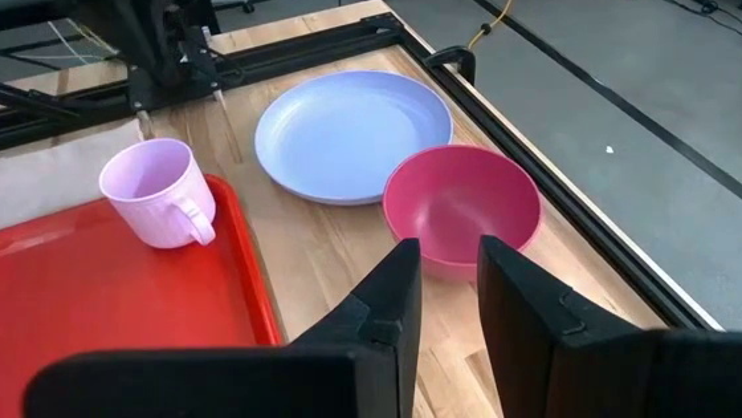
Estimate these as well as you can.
If this photo were printed and then turned round through a half circle, which side would the pink cup located at column 160, row 223 be on, left or right? Format: JSON

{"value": "right"}

For the pink cup located at column 160, row 223 to stay on its side of the gripper but get farther away, must it move right or left in the camera's view? Format: JSON

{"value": "left"}

